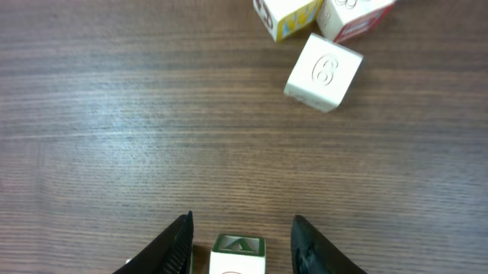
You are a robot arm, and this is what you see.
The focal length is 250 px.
Prompt: If a hook dragged the plain-faced cube located at (328, 63) horizontally until it reached the nearer side edge of the picture, would it move left or right?
Response: right

Prompt: Suppose the cream cube located at (348, 17) gets nudged to the left in the picture; would it end up more centred?
Response: yes

